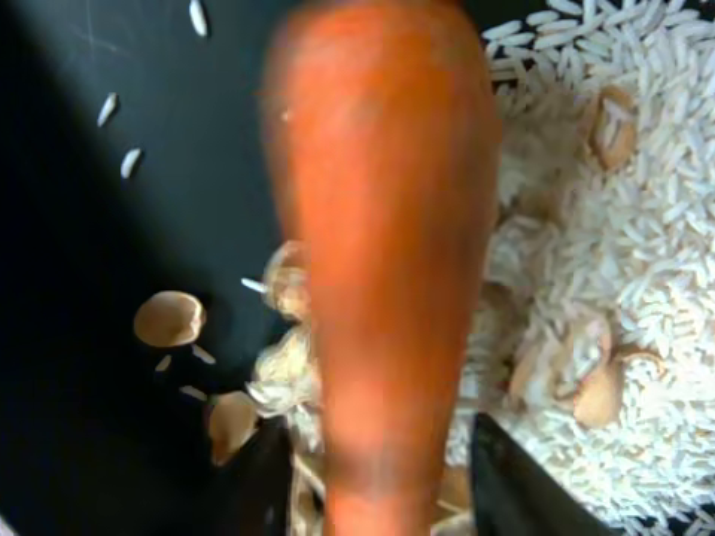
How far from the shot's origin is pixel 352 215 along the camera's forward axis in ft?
0.23

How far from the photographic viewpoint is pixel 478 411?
0.11 meters

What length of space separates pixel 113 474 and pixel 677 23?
14.6 centimetres

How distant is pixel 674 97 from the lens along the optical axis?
88 mm

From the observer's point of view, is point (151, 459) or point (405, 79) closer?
point (405, 79)

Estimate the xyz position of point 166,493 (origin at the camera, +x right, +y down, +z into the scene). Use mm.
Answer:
(-46, 55, 119)

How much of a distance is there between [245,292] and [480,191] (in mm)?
64

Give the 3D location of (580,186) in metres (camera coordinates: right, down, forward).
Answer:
(0.045, -0.016, 0.094)

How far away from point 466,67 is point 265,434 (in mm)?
67

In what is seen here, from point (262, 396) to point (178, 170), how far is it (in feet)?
0.19

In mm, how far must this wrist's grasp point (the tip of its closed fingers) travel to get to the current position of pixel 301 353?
29

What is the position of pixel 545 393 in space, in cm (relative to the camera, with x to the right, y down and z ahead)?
(4.1, 2.8, 10.3)

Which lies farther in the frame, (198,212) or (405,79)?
(198,212)

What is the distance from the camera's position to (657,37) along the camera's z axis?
8.5 centimetres

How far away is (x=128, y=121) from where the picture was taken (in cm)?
10.4

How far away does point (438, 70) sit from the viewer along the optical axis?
6.5 centimetres

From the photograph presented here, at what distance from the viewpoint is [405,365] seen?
76 millimetres

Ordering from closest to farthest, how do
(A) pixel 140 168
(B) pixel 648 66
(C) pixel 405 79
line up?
(C) pixel 405 79 → (B) pixel 648 66 → (A) pixel 140 168

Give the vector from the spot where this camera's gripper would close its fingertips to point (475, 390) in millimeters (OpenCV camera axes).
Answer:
(23, -6, 14)

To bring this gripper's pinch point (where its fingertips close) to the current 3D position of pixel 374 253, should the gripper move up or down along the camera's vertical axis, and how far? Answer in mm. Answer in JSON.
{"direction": "up", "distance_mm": 36}

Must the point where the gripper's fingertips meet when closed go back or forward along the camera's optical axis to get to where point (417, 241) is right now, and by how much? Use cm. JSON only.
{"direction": "back", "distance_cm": 2.6}

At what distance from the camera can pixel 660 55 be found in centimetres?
8.5

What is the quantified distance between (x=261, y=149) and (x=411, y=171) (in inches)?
1.89

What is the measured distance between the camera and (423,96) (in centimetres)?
6.4

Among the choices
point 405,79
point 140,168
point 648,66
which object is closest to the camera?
point 405,79

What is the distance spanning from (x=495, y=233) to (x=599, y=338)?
3.0 cm
